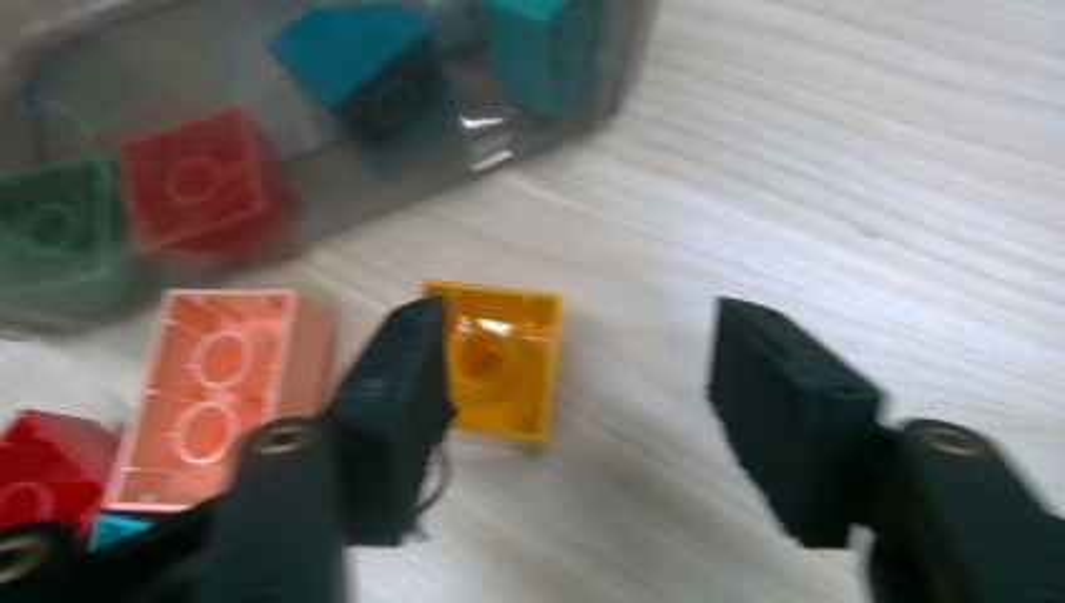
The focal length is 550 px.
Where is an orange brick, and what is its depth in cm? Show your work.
Position in the image: (503, 365)
Endpoints: (479, 431), (493, 288)
Span in pixels = sqrt((493 - 479)^2 + (431 - 288)^2) = 144 px
Real span: about 3.4 cm
Distance from the camera = focal length * real span / span in pixels = 550 * 3.4 / 144 = 13.0 cm
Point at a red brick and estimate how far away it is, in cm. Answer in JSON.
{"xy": [43, 463], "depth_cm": 12.0}
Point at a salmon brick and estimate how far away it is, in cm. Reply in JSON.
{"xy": [214, 388], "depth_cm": 12.0}
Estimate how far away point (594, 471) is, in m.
0.128
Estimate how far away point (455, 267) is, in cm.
15.0
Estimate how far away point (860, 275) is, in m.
0.140
